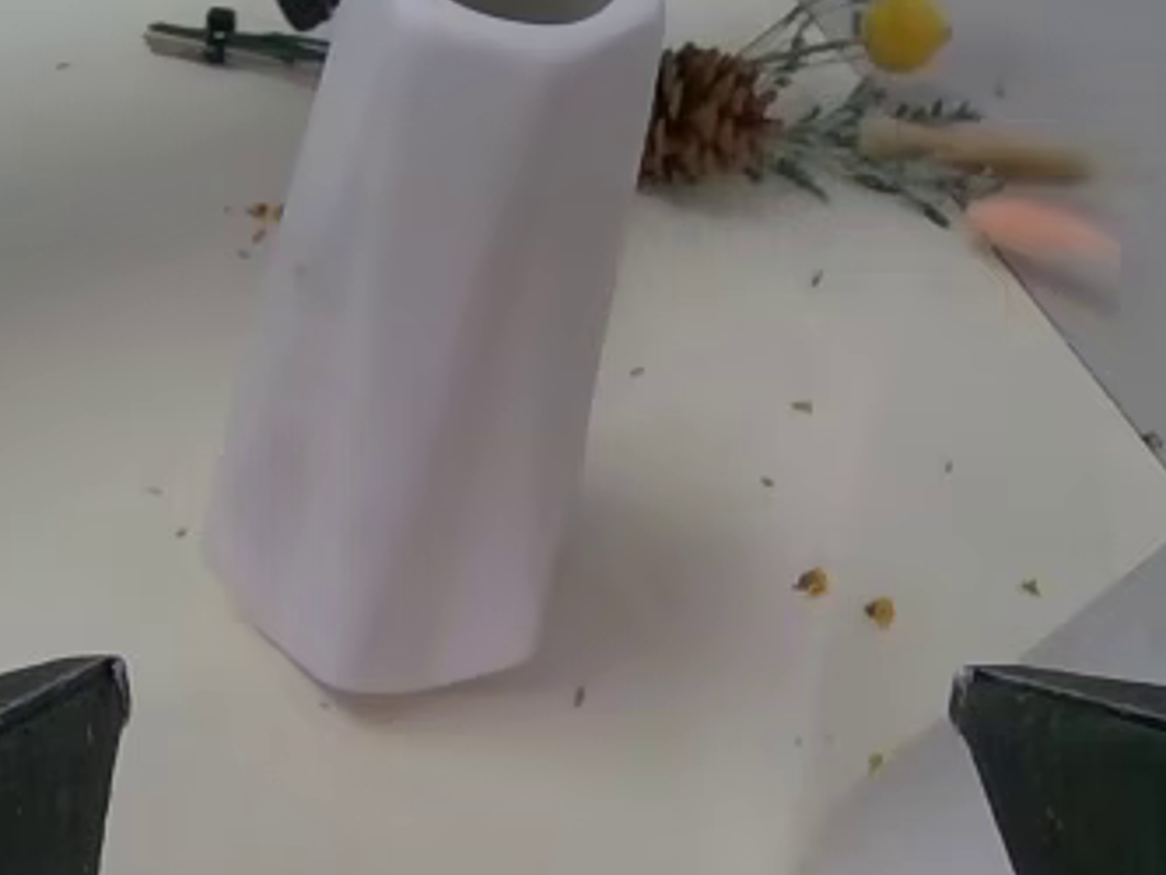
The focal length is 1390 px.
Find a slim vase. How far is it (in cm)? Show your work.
Location: (421, 292)
Edges: (271, 256), (602, 333)
Span in pixels = √((602 − 271)² + (333 − 256)²) = 340 px
True span ≈ 5.5 cm
Distance from the camera = focal length × true span ÷ span in pixels = 1390 × 5.5 ÷ 340 = 22.5 cm
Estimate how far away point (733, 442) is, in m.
0.346
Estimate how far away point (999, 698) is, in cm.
10.0
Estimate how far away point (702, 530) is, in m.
0.328
